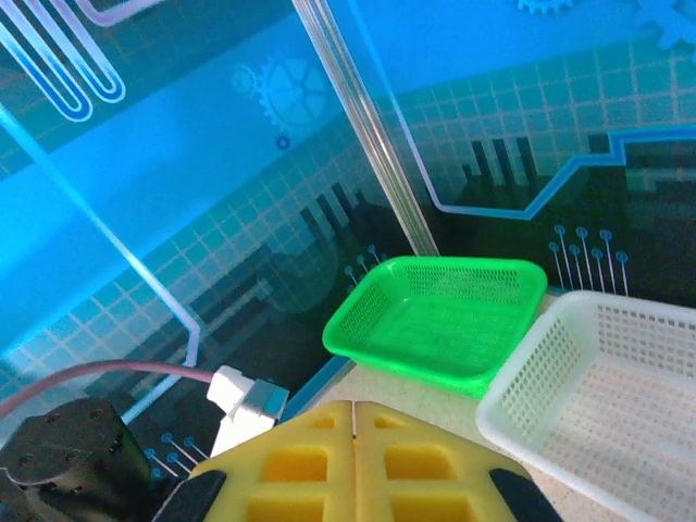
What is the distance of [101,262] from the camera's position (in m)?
0.642

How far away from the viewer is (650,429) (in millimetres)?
516

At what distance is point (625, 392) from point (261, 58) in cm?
75.6

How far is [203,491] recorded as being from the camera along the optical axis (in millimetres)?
59

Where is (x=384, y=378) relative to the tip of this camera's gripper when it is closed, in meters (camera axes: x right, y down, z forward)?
(0.063, 0.176, 0.698)

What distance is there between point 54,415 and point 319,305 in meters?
0.634

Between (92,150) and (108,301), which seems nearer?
(92,150)

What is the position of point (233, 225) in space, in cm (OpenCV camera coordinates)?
(-20.4, -7.0, 74.9)

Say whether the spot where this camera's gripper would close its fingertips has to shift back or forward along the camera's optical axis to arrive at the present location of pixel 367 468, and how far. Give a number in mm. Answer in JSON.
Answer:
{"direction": "back", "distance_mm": 29}

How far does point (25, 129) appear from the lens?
563 mm

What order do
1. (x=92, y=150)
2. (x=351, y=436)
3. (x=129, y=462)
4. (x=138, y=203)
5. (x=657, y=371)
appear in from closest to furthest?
1. (x=351, y=436)
2. (x=129, y=462)
3. (x=657, y=371)
4. (x=92, y=150)
5. (x=138, y=203)

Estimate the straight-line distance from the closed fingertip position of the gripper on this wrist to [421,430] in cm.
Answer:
2.1

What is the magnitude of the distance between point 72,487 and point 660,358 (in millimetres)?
644

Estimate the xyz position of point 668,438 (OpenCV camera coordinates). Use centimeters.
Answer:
(37.8, 20.6, 49.9)

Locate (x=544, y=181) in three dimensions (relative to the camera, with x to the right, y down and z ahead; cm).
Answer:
(30.5, -13.2, 66.3)

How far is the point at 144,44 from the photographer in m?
0.623

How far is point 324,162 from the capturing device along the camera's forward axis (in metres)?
0.832

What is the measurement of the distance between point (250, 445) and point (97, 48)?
704 millimetres

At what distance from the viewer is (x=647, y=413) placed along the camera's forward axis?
0.530 meters

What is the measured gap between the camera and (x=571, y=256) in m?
0.719

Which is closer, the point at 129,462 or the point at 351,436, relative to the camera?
the point at 351,436

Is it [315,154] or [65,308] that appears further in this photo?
[315,154]

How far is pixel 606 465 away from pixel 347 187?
2.053 feet

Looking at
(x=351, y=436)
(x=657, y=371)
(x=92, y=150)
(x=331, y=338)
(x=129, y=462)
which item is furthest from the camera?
(x=331, y=338)

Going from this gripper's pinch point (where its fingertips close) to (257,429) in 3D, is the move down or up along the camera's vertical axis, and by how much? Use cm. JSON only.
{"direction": "down", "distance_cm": 6.0}

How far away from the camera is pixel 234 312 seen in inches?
30.64

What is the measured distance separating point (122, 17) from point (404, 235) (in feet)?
2.153
